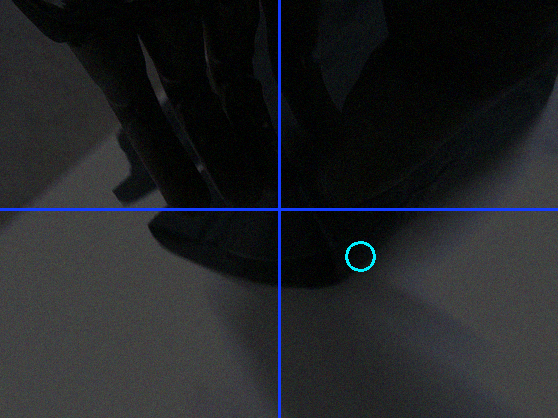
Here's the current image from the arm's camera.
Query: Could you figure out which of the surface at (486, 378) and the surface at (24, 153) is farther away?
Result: Looks like the surface at (24, 153).
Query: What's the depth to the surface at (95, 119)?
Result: Estimated at 63.6 cm.
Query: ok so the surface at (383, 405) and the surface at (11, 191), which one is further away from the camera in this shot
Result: The surface at (11, 191) lies farther out.
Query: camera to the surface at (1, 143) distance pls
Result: Its depth is about 55.6 cm.
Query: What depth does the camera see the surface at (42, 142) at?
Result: 59.2 cm or so.
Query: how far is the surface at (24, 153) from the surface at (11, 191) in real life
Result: About 6.8 cm.
